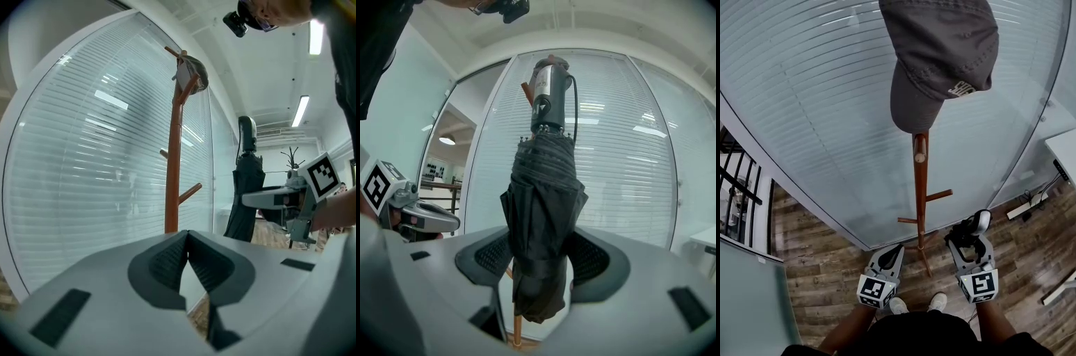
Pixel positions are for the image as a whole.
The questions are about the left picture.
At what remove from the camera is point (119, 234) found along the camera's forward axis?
291mm

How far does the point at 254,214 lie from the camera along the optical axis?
0.185 m

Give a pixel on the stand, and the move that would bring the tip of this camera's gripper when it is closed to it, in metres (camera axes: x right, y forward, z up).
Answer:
[173, 160], offset (-0.027, 0.140, 0.096)

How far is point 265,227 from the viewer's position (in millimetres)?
2088

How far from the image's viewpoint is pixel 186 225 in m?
0.555

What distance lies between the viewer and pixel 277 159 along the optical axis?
8.252 feet

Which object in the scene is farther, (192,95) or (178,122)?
(192,95)

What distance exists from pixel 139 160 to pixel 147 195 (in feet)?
0.444

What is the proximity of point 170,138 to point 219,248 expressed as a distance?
0.828 ft

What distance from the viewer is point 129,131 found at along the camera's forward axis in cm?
34.1

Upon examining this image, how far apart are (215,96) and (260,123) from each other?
2.651m

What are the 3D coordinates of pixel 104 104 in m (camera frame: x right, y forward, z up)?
(-0.243, 0.262, 0.236)

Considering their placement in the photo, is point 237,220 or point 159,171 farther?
point 159,171

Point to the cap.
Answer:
[195, 72]

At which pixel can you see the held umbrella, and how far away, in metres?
[246,191], 0.195 metres

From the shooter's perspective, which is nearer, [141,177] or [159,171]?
[141,177]

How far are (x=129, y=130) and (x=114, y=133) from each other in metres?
0.056

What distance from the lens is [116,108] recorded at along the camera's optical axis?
29.7 centimetres

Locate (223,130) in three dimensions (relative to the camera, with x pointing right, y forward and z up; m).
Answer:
(0.619, 1.291, 0.660)

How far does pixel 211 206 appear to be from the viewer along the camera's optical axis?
32.15 inches
